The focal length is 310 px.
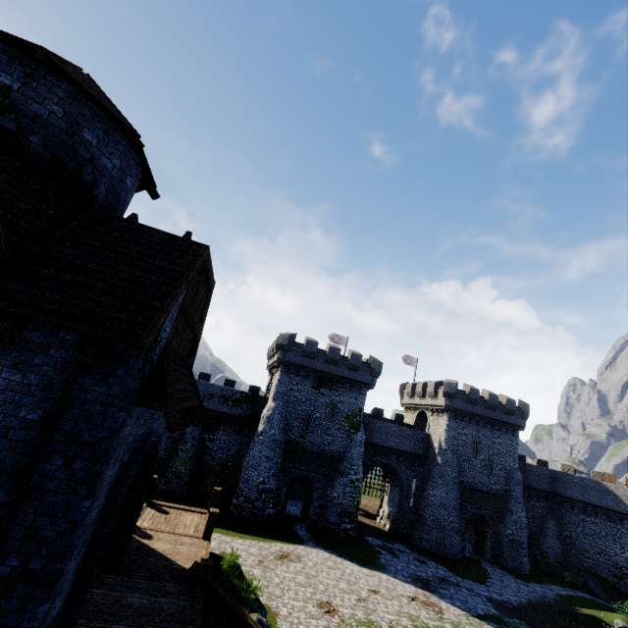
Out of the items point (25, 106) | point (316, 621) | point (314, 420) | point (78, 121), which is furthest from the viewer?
point (314, 420)

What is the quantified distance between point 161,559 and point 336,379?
24.3 metres

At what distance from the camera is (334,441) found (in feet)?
105

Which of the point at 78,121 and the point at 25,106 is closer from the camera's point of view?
the point at 25,106

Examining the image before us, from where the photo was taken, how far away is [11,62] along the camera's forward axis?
7336 millimetres

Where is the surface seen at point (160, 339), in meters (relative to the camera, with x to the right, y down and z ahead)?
(-3.27, 0.53, 6.68)

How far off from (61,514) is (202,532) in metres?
9.42

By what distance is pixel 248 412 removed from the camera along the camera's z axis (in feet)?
108

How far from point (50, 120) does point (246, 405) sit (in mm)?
29240

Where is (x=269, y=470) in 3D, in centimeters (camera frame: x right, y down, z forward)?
(-413, 1447, 2903)

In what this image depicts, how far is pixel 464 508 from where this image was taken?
1323 inches

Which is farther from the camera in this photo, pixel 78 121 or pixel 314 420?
pixel 314 420

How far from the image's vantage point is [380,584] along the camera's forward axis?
2102 centimetres

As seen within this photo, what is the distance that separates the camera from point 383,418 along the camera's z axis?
133ft

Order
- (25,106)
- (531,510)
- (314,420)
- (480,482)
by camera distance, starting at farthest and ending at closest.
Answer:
(531,510) > (480,482) > (314,420) > (25,106)

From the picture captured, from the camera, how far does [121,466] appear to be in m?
6.88

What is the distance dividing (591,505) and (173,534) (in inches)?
1766

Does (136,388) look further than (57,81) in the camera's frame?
No

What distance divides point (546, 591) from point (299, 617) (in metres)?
27.2

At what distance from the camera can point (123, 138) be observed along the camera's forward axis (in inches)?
367

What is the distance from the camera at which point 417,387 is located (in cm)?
4150

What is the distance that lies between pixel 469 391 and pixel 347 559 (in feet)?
71.8

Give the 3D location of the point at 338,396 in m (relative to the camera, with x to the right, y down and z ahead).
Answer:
(2.53, 8.74, 33.09)
